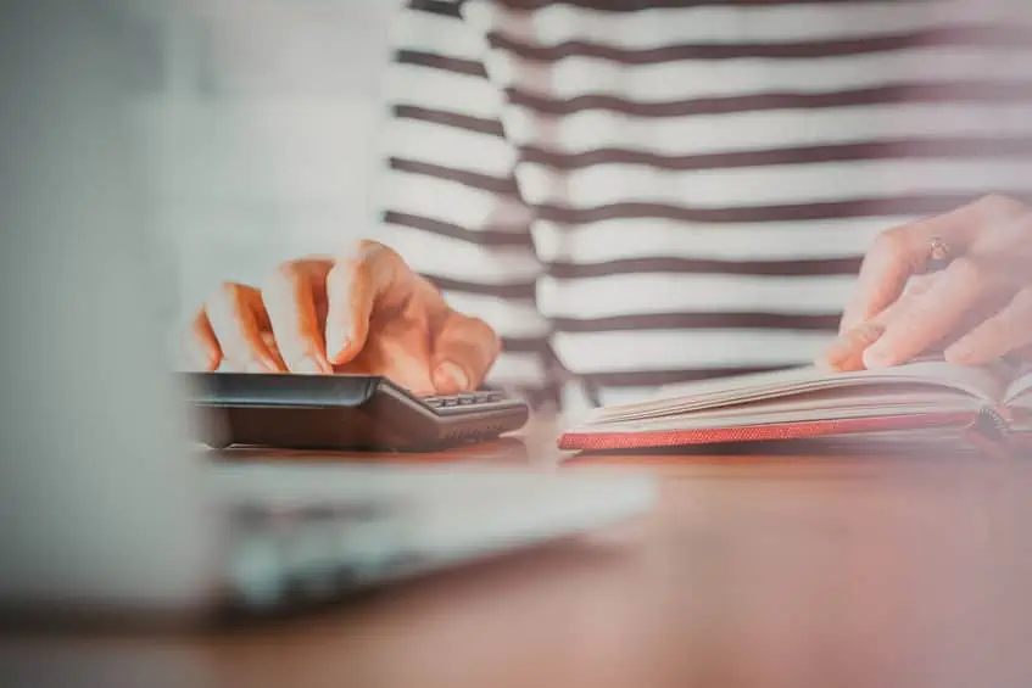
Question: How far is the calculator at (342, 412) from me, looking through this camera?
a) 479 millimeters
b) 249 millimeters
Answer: a

